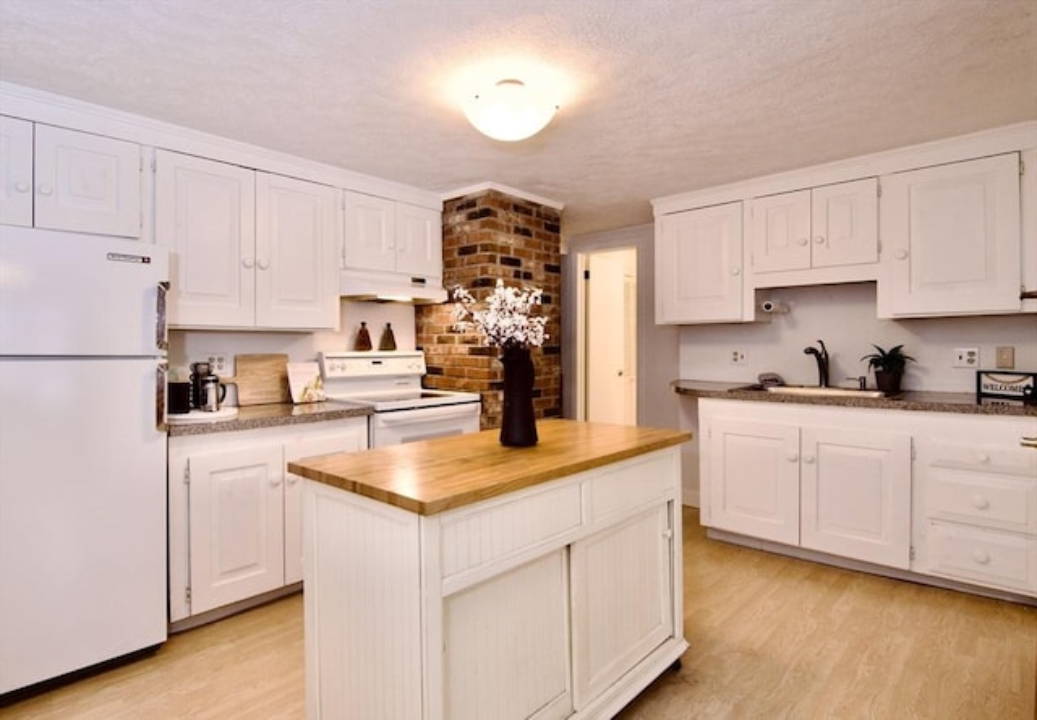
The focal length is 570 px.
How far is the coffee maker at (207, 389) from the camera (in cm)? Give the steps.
Edge pixels: (208, 362), (208, 411)
True size ≈ 24.4 cm
Size in the image = 411 − 362 = 49 px
Depth = focal length × true size / size in the image = 570 × 24.4 / 49 = 283.8 cm
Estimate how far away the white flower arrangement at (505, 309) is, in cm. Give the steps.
Edge pixels: (454, 317), (548, 317)
True size ≈ 30.2 cm
Size in the image = 548 − 454 = 94 px
Depth = focal length × true size / size in the image = 570 × 30.2 / 94 = 183.1 cm
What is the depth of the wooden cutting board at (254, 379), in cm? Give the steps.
Edge pixels: (227, 380), (288, 381)
True size ≈ 34.2 cm
Size in the image = √((288 − 227)² + (381 − 380)²) = 61 px
Depth = focal length × true size / size in the image = 570 × 34.2 / 61 = 319.6 cm
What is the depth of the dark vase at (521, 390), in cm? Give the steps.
Edge pixels: (518, 343), (518, 448)
True size ≈ 35.1 cm
Size in the image = 448 − 343 = 105 px
Depth = focal length × true size / size in the image = 570 × 35.1 / 105 = 190.5 cm
